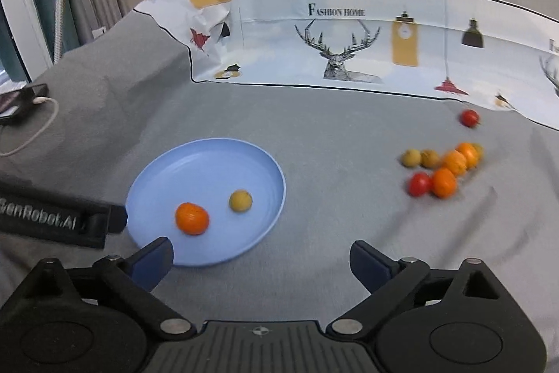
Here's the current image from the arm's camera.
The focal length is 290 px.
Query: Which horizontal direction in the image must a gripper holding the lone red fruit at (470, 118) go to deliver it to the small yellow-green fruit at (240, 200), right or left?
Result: left
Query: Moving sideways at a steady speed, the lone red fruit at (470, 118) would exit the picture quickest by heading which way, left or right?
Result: right
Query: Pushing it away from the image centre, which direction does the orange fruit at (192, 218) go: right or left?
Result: left
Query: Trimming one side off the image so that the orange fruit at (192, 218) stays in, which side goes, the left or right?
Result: right
